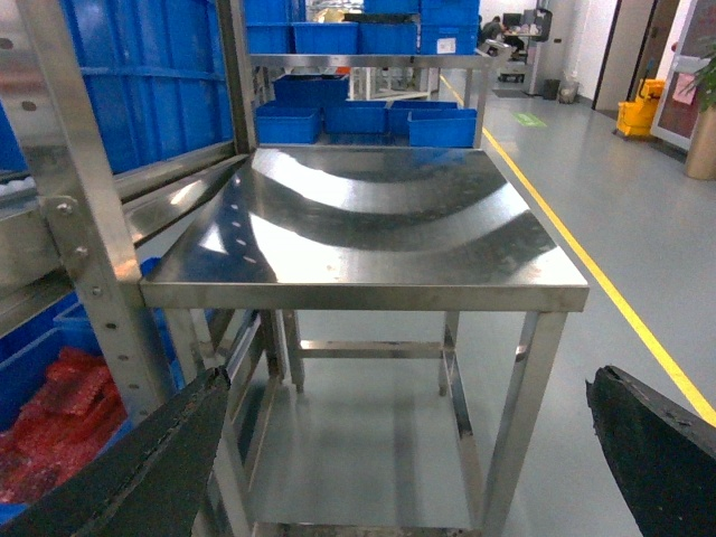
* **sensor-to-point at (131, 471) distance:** 67 millimeters
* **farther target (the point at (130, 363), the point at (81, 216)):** the point at (130, 363)
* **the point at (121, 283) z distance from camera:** 500 millimeters
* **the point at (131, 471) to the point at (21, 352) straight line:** 1092 millimeters
